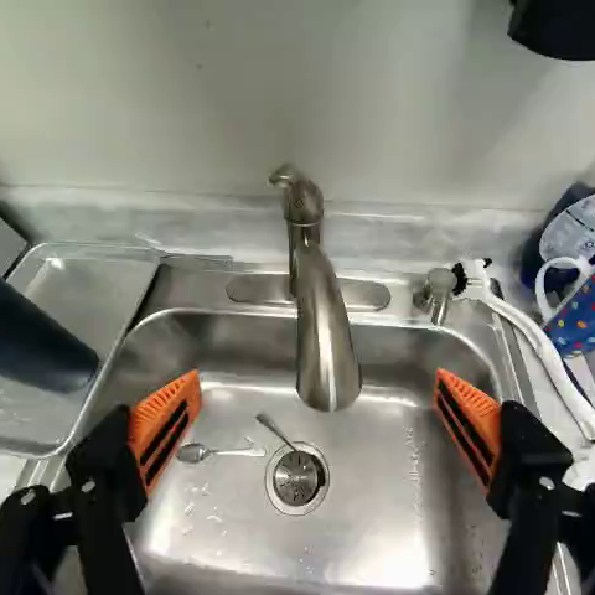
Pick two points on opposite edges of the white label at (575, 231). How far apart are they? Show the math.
Physical size ~ 6.5 cm
Edge pixels: (574, 203), (576, 256)
Size in pixels = sqrt((576 - 574)**2 + (256 - 203)**2) = 53 px
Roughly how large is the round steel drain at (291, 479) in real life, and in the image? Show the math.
Physical size ~ 10.8 cm
Edge pixels: (265, 479), (327, 479)
Size in pixels = 327 - 265 = 62 px
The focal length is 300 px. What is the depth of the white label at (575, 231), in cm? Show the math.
Distance = focal length * physical size / size in pixels = 300 * 6.5 / 53 = 36.8 cm
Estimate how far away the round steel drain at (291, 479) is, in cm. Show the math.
Distance = focal length * physical size / size in pixels = 300 * 10.8 / 62 = 52.3 cm
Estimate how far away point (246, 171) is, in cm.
42.8
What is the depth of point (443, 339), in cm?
45.7
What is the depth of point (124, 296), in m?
0.47
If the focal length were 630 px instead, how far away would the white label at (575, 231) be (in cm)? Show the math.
Distance = focal length * physical size / size in pixels = 630 * 6.5 / 53 = 77.3 cm
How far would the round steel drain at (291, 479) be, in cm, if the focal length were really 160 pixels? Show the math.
Distance = focal length * physical size / size in pixels = 160 * 10.8 / 62 = 27.9 cm
